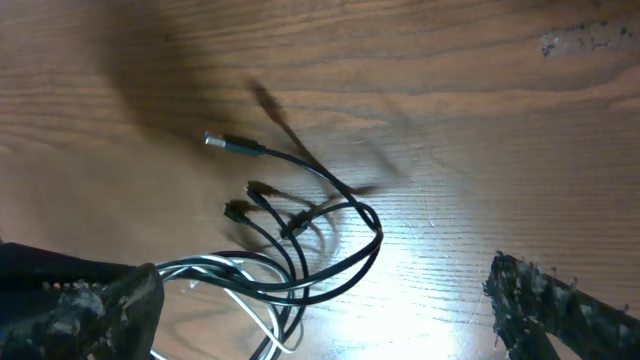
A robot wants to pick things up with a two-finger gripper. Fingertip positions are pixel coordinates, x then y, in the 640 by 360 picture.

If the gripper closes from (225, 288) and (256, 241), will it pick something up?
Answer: Yes

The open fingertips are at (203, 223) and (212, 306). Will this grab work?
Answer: No

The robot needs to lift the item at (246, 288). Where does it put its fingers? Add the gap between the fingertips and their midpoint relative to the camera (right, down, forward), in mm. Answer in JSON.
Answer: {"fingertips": [[264, 306], [265, 252]], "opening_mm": 45, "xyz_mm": [-38, 75, 240]}

